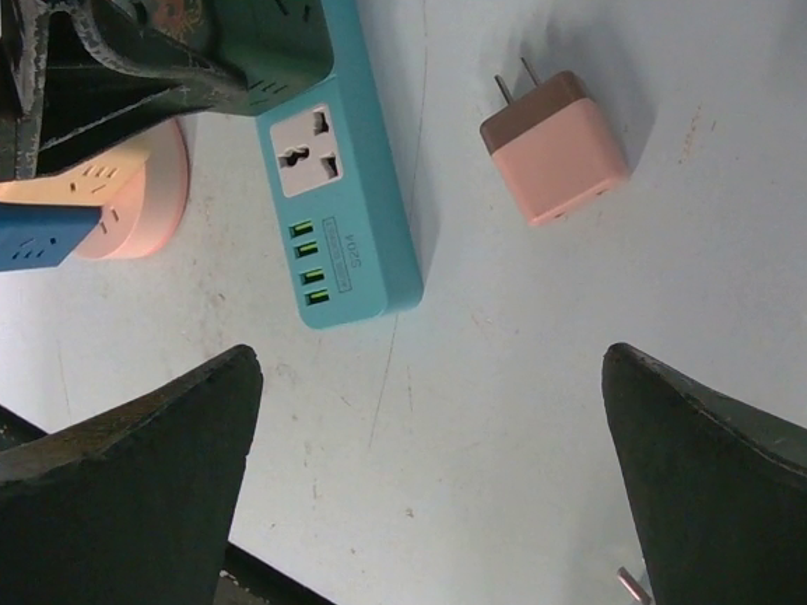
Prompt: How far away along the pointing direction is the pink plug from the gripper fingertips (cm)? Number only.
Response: 9.5

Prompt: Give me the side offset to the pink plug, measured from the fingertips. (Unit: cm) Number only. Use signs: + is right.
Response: +4.5

